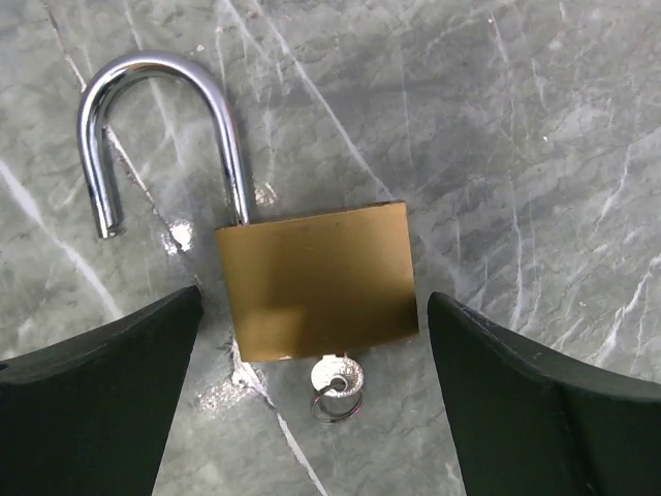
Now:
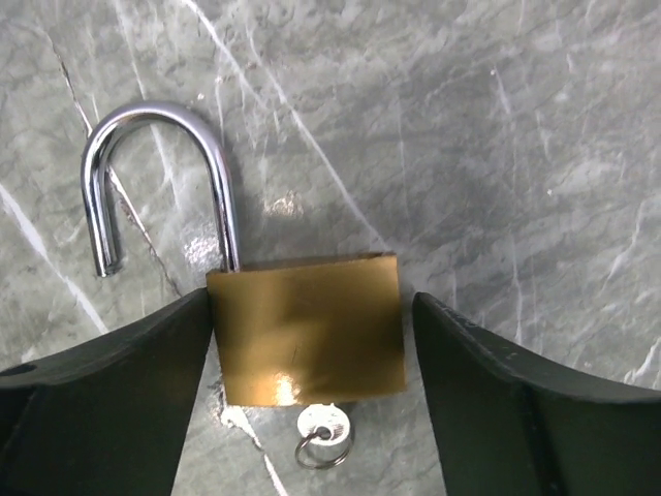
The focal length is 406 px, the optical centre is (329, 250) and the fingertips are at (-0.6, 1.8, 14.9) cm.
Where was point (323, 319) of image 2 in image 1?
[335, 269]
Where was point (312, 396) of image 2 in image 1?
[325, 348]
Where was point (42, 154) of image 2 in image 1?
[32, 112]
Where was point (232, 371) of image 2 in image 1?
[245, 326]
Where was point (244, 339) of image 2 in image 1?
[255, 293]
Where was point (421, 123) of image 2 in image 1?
[423, 72]
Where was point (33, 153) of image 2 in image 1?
[21, 111]
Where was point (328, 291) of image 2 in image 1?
[340, 239]
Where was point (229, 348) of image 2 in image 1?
[241, 304]
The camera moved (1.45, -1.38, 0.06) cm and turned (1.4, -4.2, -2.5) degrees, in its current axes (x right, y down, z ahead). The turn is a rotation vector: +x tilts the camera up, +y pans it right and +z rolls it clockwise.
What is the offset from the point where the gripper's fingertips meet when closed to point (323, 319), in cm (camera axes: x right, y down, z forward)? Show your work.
Match in image 1: (335, 269)
Lens distortion: small
Corrected for the turn = (335, 269) rotated by (-1.4, 4.2, 2.5) degrees = (364, 280)
Parallax in x = 364 - 323 = 41 px
Pixels from centre = 364 - 329 = 35 px
Depth = (focal length × move right - pixels from centre × move ahead) / parallax = (406 × 1.45 - 35 × 0.06) / 41 = (588.7 - 2.1) / 41 = 586.6 / 41 = 14.3 cm
Right of the camera = (x - centre x) × depth / focal length = (323 - 329) × 14.3 / 406 = -0.2 cm
Down from the camera = (y - centre y) × depth / focal length = (319 - 250) × 14.3 / 406 = 2.4 cm
From the fingertips = (right, down, depth) - fingertips = (-0.2, 2.4, 14.3) - (-0.6, 1.8, 14.9) = (0.4, 0.6, -0.6) cm
Is that point where the fingertips would close? yes
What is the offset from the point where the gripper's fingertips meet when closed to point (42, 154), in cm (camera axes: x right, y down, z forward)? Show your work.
Match in image 1: (32, 112)
Lens distortion: small
Corrected for the turn = (32, 112) rotated by (-1.4, 4.2, 2.5) degrees = (83, 118)
Parallax in x = 83 - 42 = 41 px
Pixels from centre = 83 - 329 = -246 px
Depth = (focal length × move right - pixels from centre × move ahead) / parallax = (406 × 1.45 - (-246) × 0.06) / 41 = (588.7 - (-14.76)) / 41 = 603.46 / 41 = 14.7 cm
Right of the camera = (x - centre x) × depth / focal length = (42 - 329) × 14.7 / 406 = -10.4 cm
Down from the camera = (y - centre y) × depth / focal length = (154 - 250) × 14.7 / 406 = -3.5 cm
From the fingertips = (right, down, depth) - fingertips = (-10.4, -3.5, 14.7) - (-0.6, 1.8, 14.9) = (-9.8, -5.3, -0.2) cm
Is that point where the fingertips would close? no
